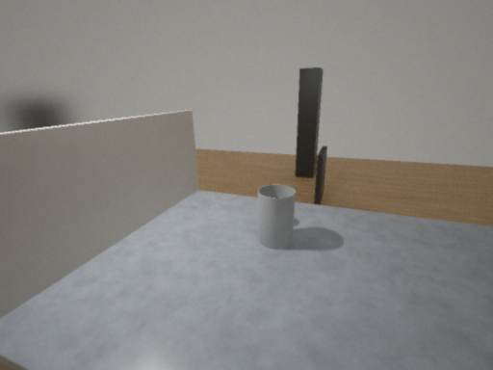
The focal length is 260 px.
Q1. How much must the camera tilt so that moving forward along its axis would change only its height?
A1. 70 degrees

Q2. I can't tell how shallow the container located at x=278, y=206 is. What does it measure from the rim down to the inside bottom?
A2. 19.3 cm

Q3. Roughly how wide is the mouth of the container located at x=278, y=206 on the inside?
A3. 12.5 cm

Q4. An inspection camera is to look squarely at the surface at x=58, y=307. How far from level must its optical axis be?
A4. 90 degrees

